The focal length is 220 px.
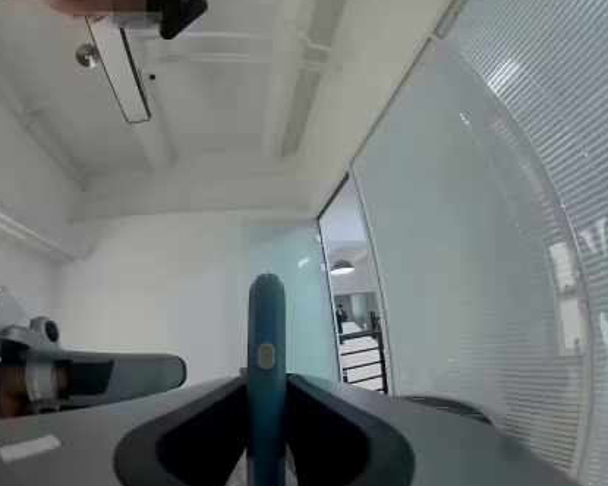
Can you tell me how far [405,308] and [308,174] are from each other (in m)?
2.030

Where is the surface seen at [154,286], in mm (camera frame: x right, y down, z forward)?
(-1516, 419, 1905)

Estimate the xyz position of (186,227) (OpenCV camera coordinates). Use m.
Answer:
(-1.286, -0.192, 2.232)

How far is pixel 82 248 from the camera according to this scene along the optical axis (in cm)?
179.8

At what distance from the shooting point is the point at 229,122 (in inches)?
96.36

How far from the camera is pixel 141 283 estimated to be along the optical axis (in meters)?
1.874

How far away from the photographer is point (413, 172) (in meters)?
1.195

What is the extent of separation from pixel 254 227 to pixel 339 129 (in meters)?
1.327

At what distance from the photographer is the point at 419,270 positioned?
116.5 centimetres

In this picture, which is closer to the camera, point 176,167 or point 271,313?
point 271,313

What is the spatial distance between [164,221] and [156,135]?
1.002 metres

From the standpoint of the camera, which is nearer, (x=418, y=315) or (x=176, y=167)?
(x=418, y=315)

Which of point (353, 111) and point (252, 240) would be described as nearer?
point (353, 111)

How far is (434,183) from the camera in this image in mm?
1061

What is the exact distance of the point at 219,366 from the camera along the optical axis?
180.0cm

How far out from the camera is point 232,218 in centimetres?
240.7

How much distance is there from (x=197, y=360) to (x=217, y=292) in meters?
0.716

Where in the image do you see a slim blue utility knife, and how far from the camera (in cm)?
[264,381], 7.7 cm
